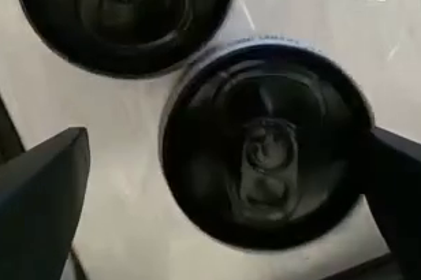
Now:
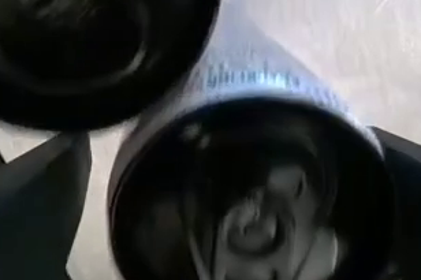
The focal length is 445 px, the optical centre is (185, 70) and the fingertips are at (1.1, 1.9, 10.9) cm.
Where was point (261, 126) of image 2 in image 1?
[271, 68]
